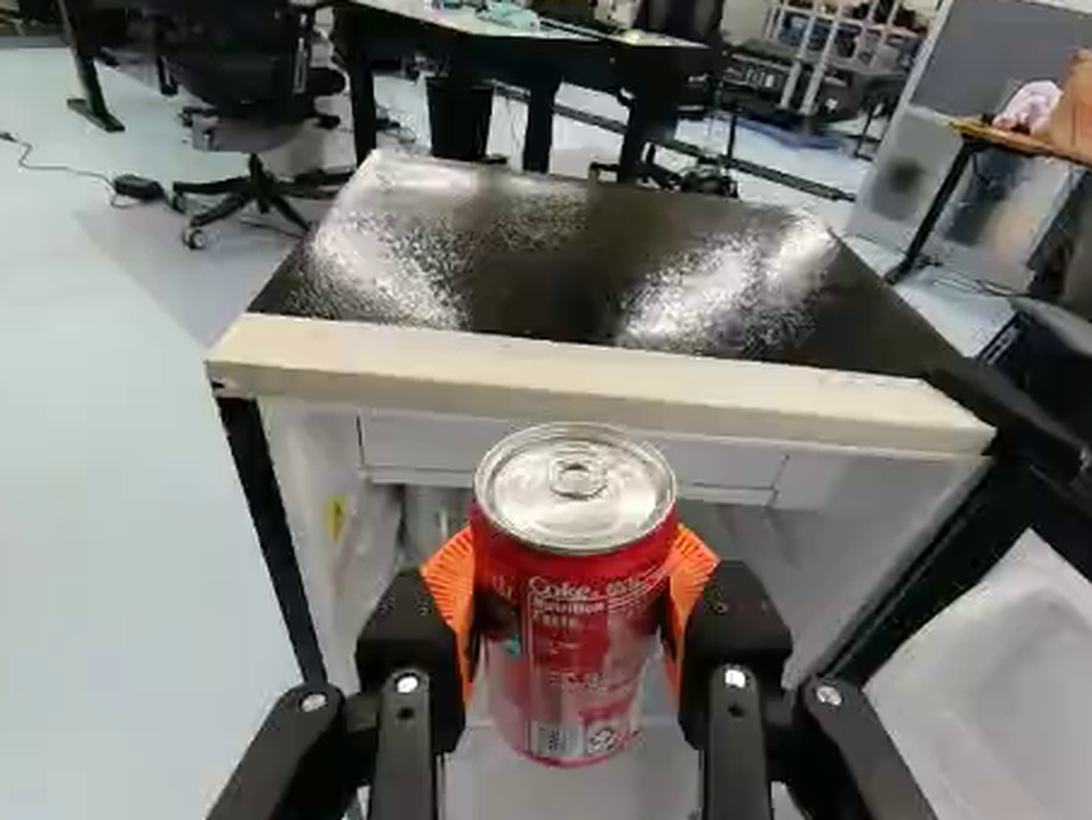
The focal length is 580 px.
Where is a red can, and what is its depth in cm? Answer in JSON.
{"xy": [574, 517], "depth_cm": 15.9}
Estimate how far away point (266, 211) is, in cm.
232.5
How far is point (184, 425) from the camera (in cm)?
134.3
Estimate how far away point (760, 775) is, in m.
0.106
